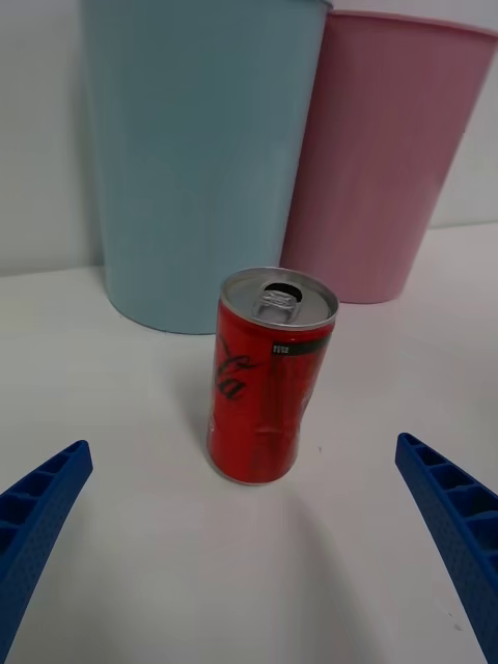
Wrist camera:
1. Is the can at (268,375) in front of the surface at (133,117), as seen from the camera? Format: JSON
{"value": true}
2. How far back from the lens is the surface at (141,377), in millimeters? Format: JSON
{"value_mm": 275}
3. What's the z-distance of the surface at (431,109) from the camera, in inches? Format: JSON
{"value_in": 11.8}
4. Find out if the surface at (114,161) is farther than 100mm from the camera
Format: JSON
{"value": true}
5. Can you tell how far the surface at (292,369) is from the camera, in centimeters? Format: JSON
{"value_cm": 16.6}
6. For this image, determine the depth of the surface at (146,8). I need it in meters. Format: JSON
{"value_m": 0.209}
